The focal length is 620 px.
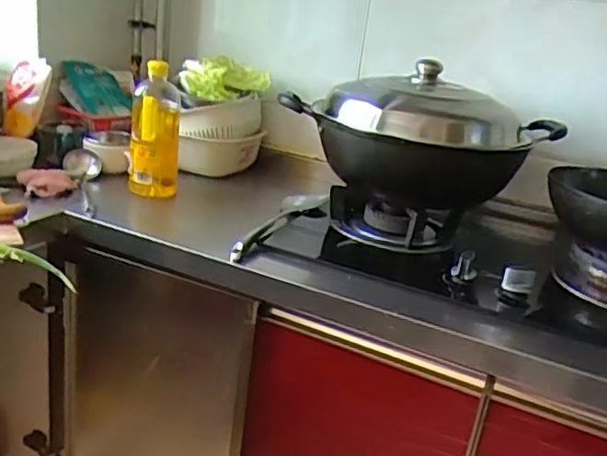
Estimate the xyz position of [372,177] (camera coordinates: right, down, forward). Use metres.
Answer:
(0.117, -0.085, 1.061)

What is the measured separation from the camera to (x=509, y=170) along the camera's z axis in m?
1.017

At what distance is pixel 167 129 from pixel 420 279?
0.561m

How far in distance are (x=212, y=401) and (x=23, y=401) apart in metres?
0.450

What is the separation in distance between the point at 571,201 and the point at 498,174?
5.81 inches

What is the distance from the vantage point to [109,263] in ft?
3.537

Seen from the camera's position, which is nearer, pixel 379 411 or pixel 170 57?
pixel 379 411

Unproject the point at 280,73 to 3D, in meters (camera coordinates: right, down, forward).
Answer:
(-0.090, -0.619, 2.486)

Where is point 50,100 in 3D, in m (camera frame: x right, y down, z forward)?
(-0.555, -0.279, 1.364)

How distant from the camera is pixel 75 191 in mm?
1182

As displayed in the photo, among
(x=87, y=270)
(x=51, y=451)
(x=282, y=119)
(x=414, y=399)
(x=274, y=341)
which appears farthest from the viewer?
(x=282, y=119)

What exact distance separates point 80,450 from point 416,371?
2.478 feet

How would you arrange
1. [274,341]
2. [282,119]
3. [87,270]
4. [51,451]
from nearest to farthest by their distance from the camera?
[274,341] < [87,270] < [51,451] < [282,119]

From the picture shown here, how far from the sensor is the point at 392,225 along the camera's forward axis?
44.31 inches

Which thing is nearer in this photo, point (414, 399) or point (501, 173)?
point (414, 399)

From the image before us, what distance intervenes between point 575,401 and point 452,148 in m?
0.399

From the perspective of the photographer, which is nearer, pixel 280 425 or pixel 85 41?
pixel 280 425

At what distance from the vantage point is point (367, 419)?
95.1 centimetres

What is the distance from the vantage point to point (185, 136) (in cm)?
133.0

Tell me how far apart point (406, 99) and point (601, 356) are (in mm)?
476

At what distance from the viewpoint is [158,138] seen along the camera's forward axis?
1.189 metres

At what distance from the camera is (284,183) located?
4.940 feet

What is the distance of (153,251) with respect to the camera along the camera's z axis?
40.18 inches
